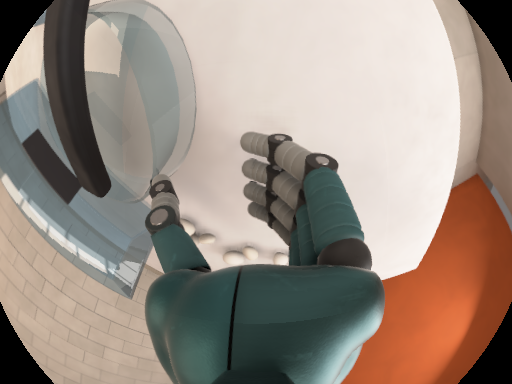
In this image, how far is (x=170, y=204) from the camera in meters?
0.107

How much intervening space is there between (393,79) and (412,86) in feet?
0.082

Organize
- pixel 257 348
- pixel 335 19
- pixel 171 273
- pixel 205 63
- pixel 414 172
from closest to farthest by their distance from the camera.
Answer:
pixel 257 348, pixel 171 273, pixel 335 19, pixel 205 63, pixel 414 172

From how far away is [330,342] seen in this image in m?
0.021

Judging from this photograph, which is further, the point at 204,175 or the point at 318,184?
the point at 204,175

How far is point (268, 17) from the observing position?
77 mm

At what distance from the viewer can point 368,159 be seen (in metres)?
0.153

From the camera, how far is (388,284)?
1.018 metres

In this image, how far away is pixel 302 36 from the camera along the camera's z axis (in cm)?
8.6

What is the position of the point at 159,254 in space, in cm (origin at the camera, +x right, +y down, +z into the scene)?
(-5.3, 3.4, 7.7)

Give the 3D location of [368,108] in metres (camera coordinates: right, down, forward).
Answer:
(0.103, -0.076, 0.116)

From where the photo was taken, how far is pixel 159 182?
123 millimetres

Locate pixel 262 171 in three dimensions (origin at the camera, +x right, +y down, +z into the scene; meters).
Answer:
(0.005, -0.015, 0.118)

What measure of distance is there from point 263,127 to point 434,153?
0.719ft

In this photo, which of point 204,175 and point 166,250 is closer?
point 166,250

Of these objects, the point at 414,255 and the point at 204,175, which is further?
the point at 414,255

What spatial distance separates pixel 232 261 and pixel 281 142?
0.312m

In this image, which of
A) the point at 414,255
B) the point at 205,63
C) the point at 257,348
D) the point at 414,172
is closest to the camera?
the point at 257,348

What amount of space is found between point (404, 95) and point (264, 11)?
0.466ft

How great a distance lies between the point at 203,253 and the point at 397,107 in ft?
1.585

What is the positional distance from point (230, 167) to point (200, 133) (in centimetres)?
5.3

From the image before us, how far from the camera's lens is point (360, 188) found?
0.603 ft

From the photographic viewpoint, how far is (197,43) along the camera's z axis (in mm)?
96
